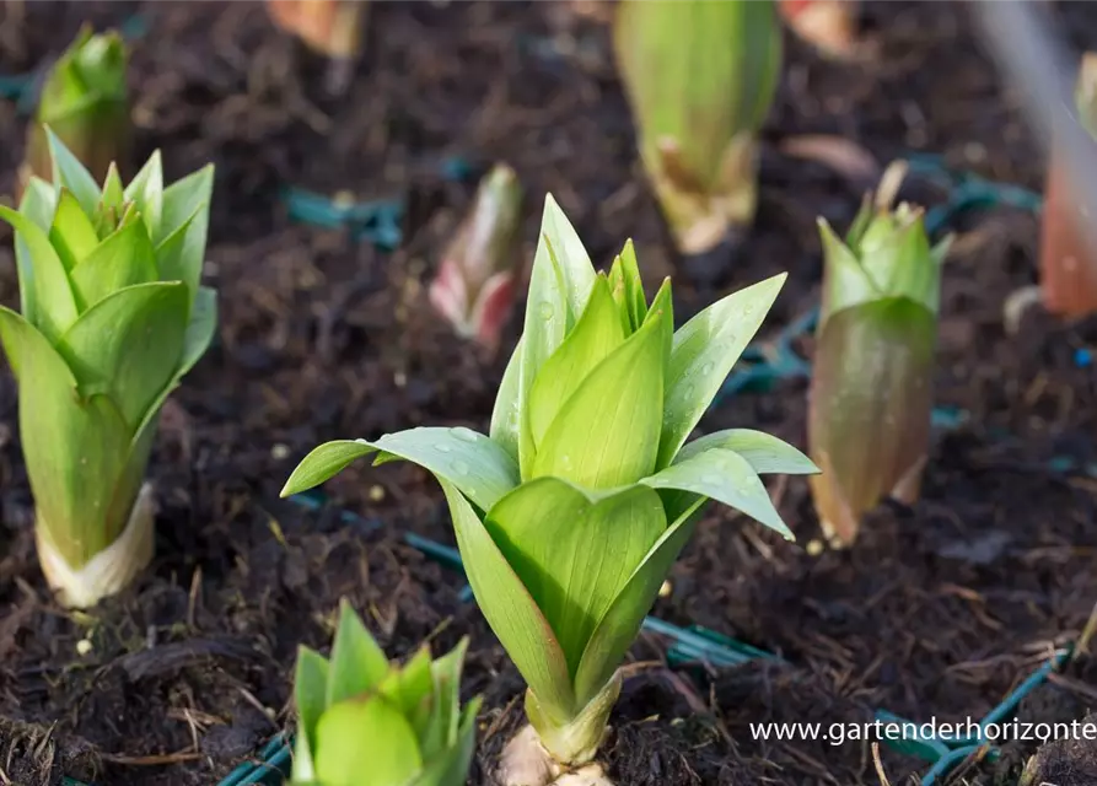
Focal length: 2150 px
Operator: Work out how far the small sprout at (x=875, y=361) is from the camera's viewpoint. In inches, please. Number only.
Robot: 24.3
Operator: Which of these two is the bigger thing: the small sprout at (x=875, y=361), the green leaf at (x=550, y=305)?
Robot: small sprout
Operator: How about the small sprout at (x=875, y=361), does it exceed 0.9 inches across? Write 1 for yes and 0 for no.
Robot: 1
